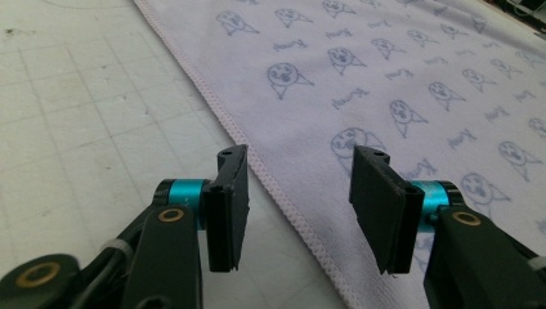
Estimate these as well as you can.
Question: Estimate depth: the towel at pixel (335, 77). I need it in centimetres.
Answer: 18.9 cm.

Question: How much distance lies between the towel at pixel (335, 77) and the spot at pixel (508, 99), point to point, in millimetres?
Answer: 157 mm.

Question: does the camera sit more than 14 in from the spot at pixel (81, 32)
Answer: No.

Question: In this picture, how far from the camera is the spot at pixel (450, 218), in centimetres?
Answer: 6.5 cm.

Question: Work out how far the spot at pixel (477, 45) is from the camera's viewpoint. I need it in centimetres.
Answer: 28.3 cm.

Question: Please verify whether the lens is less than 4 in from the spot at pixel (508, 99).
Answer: No.

